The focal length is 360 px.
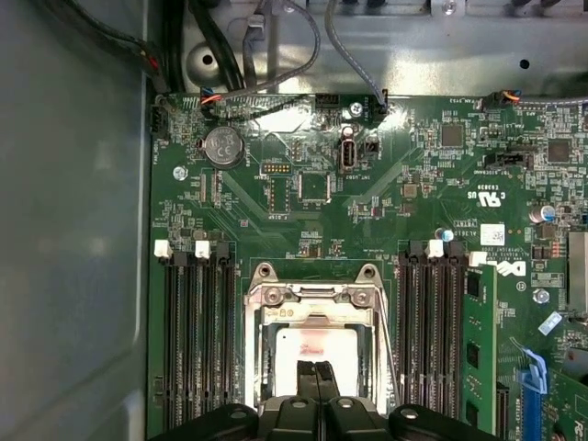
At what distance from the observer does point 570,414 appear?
0.163 metres

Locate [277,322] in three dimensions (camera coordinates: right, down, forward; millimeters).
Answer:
(-8, 50, 187)

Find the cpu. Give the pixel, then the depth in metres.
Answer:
(292, 353), 0.186 metres

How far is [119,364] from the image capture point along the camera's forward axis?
17.1 centimetres

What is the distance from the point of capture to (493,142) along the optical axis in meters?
0.195

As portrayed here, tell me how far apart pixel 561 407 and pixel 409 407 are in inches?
4.47

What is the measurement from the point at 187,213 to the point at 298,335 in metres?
0.087

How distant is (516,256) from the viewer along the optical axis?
0.636 ft

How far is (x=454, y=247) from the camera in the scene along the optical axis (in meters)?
0.176

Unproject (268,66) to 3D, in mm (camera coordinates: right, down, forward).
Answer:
(-15, -93, 213)

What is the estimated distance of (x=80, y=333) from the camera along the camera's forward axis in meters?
0.139

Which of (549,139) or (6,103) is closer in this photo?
(6,103)

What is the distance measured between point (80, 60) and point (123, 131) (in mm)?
40

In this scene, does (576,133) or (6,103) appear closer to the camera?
(6,103)

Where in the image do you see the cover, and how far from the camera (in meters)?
(317, 296), 0.188 meters

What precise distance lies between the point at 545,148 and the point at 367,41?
0.378 ft

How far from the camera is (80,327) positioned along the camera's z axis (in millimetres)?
139

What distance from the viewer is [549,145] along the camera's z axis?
0.637ft
